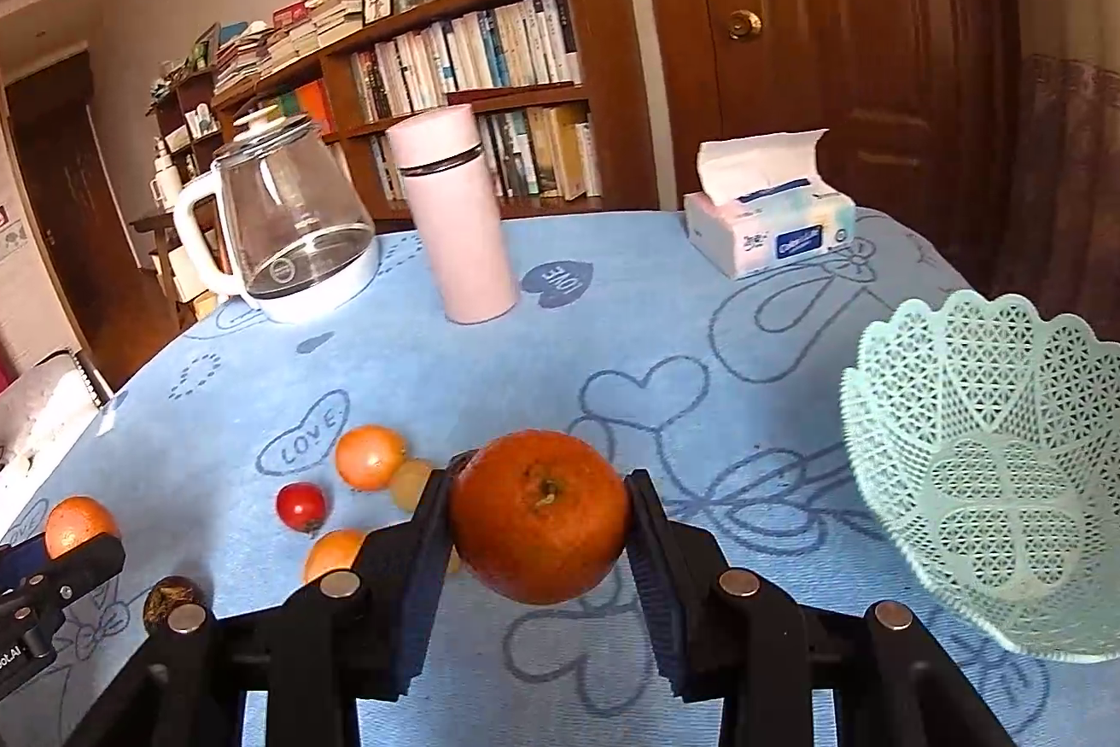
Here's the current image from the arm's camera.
Prompt: I'm curious how wide the pink flask is.
(A) 6.2 centimetres (B) 12.3 centimetres
Response: A

Prompt: How much distance separates the camera from the smaller orange at (334,551)?
(A) 20.8 centimetres (B) 11.5 centimetres
Response: A

Prompt: What's the range from the camera to the tissue pack?
(A) 37.4 centimetres (B) 71.8 centimetres (C) 137.9 centimetres (D) 264.7 centimetres
Response: A

Prompt: dist the tissue pack at (761,212) to the smaller orange at (334,551)?
(A) 18.9 centimetres (B) 37.0 centimetres
Response: B

